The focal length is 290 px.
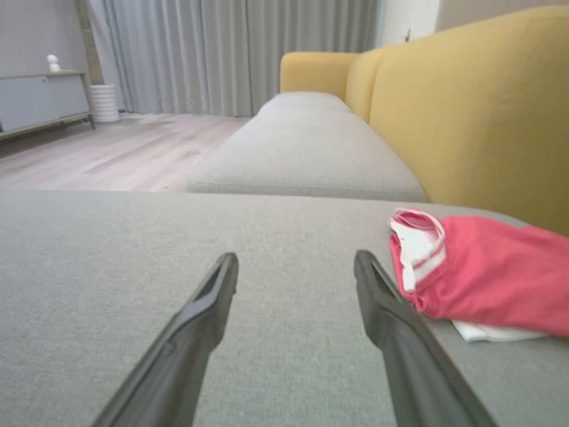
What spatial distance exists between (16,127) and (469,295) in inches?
108.10

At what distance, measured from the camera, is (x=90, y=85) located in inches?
115.59

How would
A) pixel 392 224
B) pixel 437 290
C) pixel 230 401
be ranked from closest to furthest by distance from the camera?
pixel 230 401 < pixel 437 290 < pixel 392 224

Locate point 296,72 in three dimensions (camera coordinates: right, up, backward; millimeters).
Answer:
(108, 1222, -2633)

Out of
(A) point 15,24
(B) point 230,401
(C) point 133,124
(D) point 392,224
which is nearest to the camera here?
(B) point 230,401

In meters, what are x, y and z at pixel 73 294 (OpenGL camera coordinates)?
(-0.178, -0.068, -0.242)

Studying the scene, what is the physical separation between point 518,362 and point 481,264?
0.082 metres

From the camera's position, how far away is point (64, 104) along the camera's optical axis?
2426 millimetres

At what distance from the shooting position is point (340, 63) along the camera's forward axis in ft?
8.260

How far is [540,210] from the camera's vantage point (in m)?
0.543

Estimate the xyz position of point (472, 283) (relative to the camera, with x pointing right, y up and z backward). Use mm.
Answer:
(157, -58, -234)

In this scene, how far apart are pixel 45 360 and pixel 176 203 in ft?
0.804

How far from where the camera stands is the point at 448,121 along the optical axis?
2.091 feet

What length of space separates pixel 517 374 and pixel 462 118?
53.1 centimetres

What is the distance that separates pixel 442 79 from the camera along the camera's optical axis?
0.691 m

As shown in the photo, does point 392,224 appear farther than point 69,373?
Yes

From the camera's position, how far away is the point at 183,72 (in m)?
3.484

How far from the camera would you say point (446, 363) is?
61mm

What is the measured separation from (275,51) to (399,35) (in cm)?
154.7

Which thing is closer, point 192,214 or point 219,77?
point 192,214

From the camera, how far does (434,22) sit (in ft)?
5.146

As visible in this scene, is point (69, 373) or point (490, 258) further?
point (490, 258)
